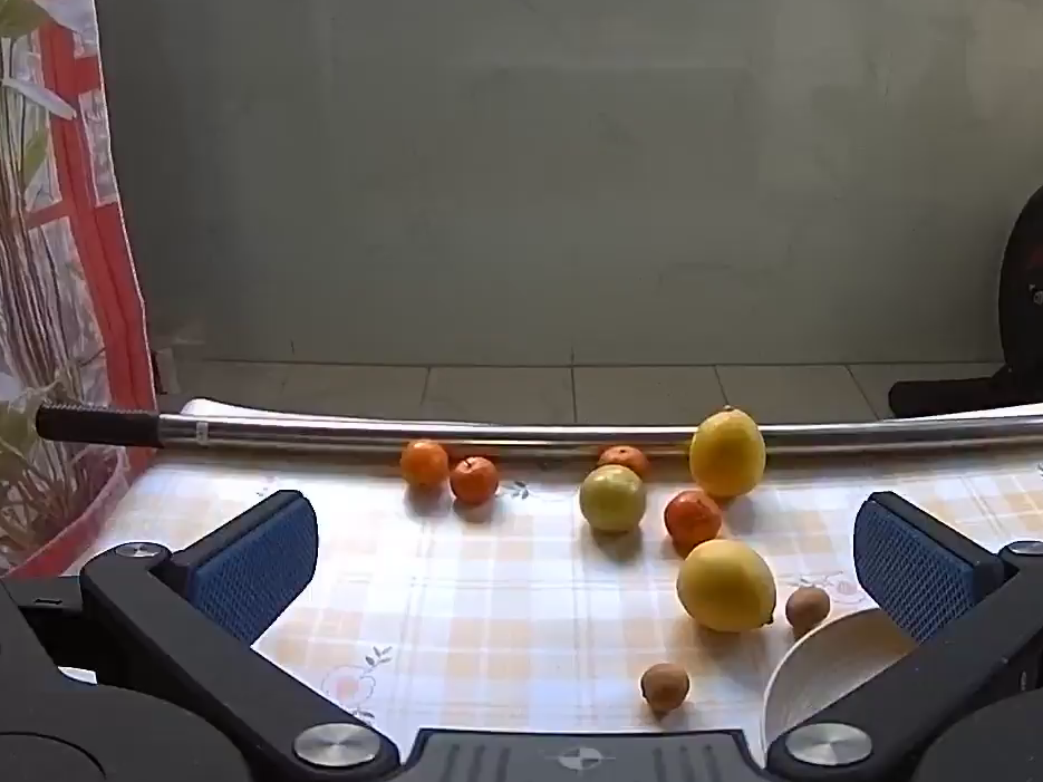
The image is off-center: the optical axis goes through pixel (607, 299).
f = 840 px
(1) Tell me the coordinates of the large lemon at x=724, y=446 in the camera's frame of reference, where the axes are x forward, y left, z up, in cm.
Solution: (58.9, -10.2, -10.4)
